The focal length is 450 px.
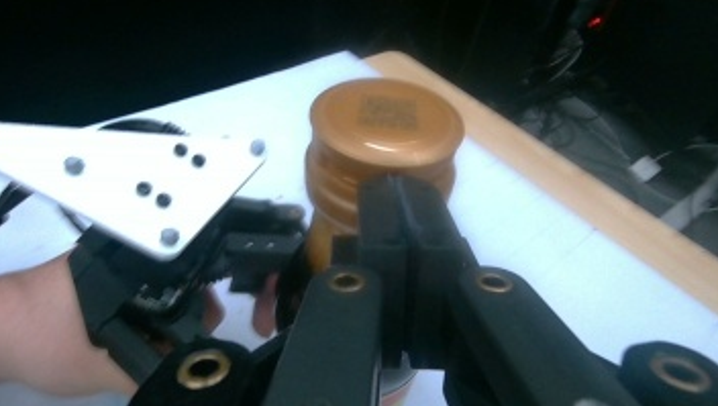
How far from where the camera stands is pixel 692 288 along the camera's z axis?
416 mm

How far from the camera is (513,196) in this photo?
45.4 cm

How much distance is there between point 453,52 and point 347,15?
42.8 cm

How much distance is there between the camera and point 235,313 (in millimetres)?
331

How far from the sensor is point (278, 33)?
1.07 meters

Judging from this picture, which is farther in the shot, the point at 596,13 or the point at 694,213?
the point at 596,13

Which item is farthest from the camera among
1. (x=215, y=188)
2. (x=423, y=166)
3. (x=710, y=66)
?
(x=710, y=66)

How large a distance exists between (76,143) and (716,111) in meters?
1.84

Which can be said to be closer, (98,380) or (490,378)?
(490,378)

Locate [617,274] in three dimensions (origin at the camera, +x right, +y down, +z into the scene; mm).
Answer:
(232, 64, 398)

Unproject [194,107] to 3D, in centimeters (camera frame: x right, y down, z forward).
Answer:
(-18.6, -10.9, 49.9)

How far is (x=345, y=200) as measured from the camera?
111 millimetres

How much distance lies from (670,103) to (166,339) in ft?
6.26

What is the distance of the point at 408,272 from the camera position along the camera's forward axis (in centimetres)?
8.1

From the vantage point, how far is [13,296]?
7.78 inches

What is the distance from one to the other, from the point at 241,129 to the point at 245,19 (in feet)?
2.02

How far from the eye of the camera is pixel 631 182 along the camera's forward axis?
1.59 metres

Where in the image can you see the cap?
(386, 131)
